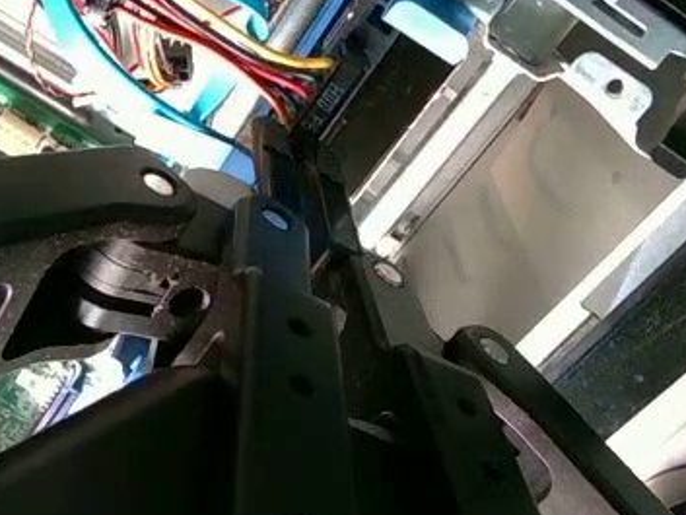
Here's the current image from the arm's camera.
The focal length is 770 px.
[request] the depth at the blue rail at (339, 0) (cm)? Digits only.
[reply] 15.5
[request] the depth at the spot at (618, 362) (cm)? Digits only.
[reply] 16.7
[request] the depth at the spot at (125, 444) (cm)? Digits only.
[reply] 7.5
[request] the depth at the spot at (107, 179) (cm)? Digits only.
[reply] 10.4
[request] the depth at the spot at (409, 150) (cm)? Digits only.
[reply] 16.7
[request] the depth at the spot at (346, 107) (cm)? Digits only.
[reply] 16.2
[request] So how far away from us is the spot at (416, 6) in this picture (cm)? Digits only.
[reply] 14.3
